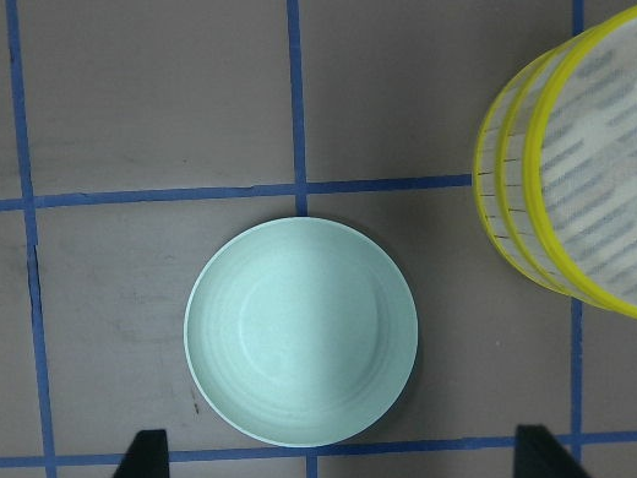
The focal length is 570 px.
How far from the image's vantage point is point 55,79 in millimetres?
482

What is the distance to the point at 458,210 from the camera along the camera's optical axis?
50.2 centimetres

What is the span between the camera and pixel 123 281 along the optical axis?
1.642 ft

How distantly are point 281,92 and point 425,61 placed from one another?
5.00 inches

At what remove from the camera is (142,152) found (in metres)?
0.49

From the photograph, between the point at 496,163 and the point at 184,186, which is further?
the point at 184,186

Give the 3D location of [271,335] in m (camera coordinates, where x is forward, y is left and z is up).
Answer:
(0.505, 0.042, -0.086)

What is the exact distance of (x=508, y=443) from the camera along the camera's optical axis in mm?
523

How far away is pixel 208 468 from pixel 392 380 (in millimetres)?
189

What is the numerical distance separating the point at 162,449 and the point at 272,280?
1.180ft

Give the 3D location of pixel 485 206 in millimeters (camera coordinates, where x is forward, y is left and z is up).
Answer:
(481, -140, 27)

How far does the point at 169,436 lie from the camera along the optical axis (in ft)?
1.69

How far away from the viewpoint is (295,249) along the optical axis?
1.631ft

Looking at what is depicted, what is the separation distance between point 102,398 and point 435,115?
39.1 cm

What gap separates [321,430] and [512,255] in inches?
8.72

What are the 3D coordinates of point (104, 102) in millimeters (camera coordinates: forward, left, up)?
(486, 186, 119)

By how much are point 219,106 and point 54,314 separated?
0.783ft

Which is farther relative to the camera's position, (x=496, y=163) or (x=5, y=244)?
(x=5, y=244)

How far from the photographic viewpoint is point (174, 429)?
0.52 m

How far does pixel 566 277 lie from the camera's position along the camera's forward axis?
391 millimetres
